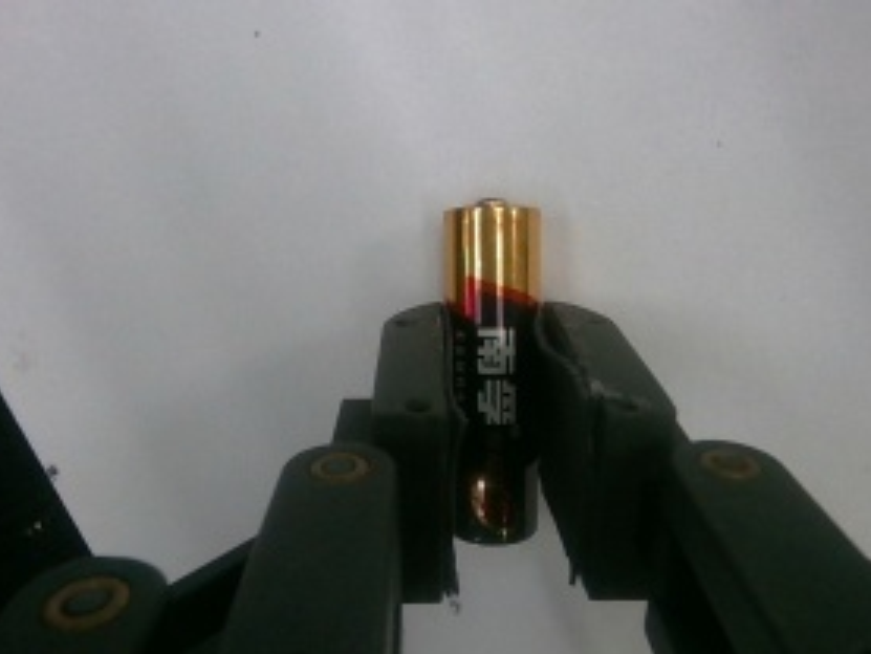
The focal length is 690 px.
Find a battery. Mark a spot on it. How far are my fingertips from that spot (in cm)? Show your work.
Where the fingertips would meet: at (496, 416), depth ≈ 11.2 cm
Battery: at (492, 227), depth ≈ 9.0 cm
Ahead = object depth − fingertip depth = 9.0 − 11.2 = -2.2 cm
Right of the fingertips ≈ -0.2 cm
Down from the fingertips ≈ -2.6 cm
Distance = √(ahead² + right² + down²) = √((-2.2)² + (-0.2)² + (-2.6)²) = 3.4 cm
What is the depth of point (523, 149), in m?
0.10
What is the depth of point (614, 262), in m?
0.11
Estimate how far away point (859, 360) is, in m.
0.10
